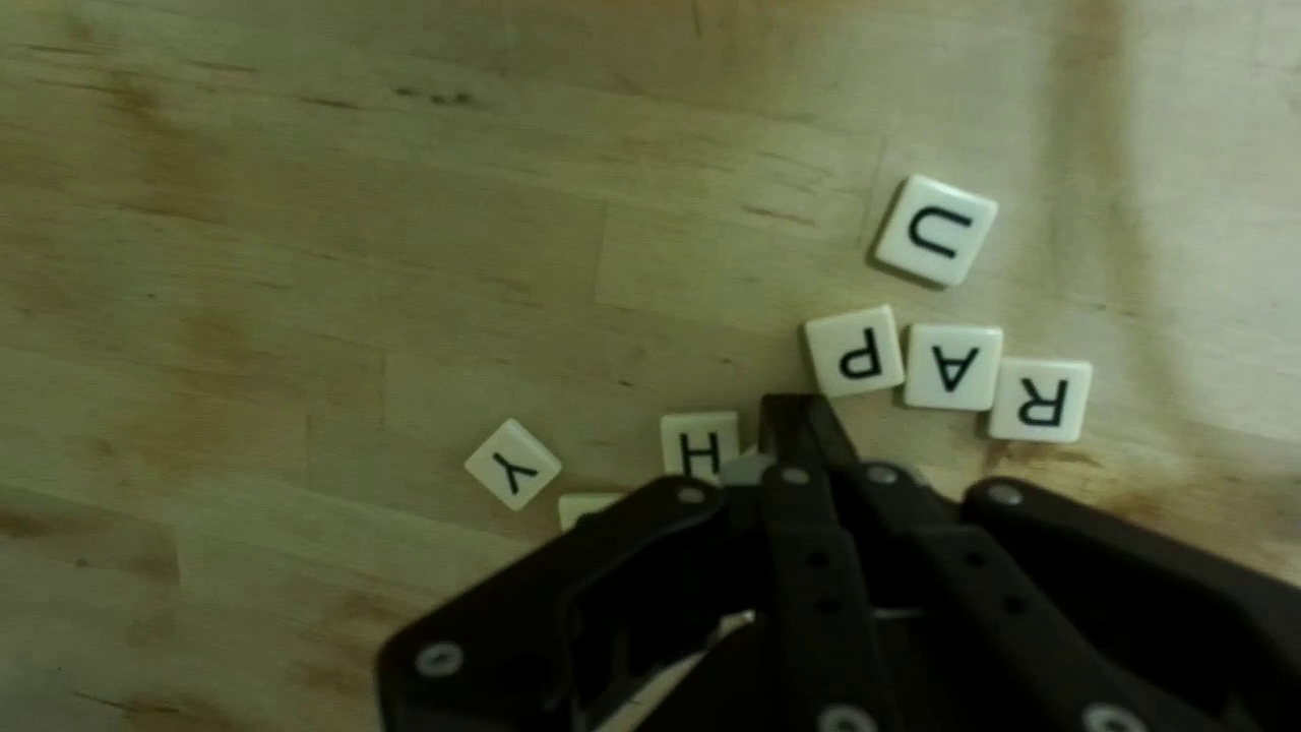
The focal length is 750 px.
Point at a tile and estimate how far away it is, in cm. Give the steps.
Position in the image: (941, 217)
Opposite edges: (891, 213), (980, 247)
Apparent size = sqrt((980 - 891)**2 + (247 - 213)**2) = 95 px
Actual size ~ 1.9 cm
Depth = focal length * actual size / apparent size = 750 * 1.9 / 95 = 15.0 cm
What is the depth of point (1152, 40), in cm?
13.9
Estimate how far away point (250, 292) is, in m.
0.189
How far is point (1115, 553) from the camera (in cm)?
10.5
